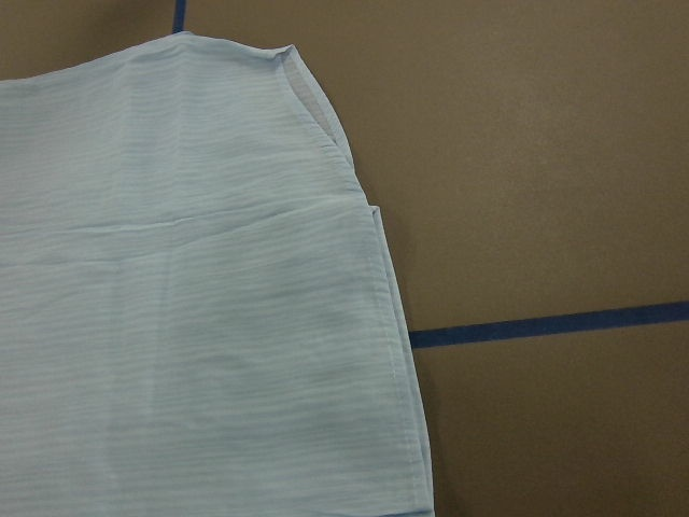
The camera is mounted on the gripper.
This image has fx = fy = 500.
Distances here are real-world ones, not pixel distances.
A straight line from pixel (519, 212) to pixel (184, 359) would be 9 inches long.
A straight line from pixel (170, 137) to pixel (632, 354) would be 13 inches long.
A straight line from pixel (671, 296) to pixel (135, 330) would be 12 inches long.
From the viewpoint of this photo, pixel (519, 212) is 12 inches away.
